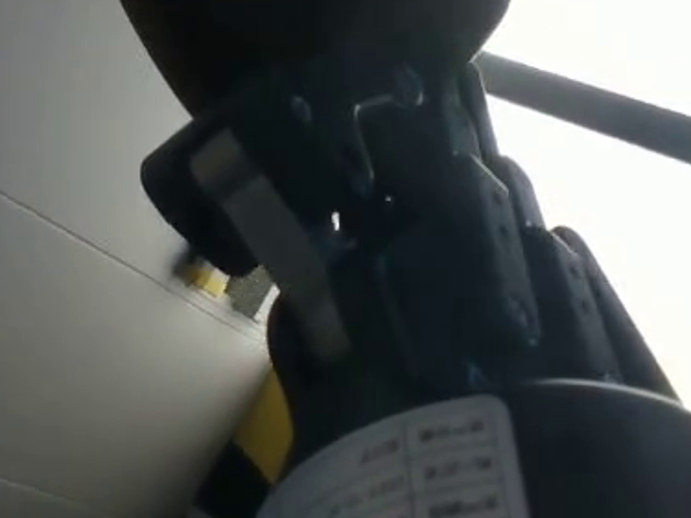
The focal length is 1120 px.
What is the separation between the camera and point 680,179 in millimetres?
2357

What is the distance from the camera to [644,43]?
240.3 cm

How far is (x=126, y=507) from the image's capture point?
8.340ft

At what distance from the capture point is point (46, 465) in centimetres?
219.8

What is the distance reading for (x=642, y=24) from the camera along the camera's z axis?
240.2 cm

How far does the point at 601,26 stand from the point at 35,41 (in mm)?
1308

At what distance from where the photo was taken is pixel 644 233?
7.896 feet

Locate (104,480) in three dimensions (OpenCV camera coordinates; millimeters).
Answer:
(-520, 476, 2403)

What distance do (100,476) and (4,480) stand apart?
0.998 feet

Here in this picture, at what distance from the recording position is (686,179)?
2.348 meters

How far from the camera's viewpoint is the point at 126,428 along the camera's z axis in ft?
7.768

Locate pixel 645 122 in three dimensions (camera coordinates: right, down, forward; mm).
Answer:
(627, -287, 2396)

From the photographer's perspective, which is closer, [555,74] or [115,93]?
[115,93]

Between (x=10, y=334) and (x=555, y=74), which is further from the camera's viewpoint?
(x=555, y=74)

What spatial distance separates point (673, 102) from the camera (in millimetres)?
2374

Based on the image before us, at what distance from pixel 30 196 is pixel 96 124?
166mm

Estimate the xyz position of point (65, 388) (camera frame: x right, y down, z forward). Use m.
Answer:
(-0.535, 0.247, 2.124)

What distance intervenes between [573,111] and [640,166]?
0.641 ft

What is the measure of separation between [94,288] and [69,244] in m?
0.144

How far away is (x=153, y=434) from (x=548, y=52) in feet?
4.023
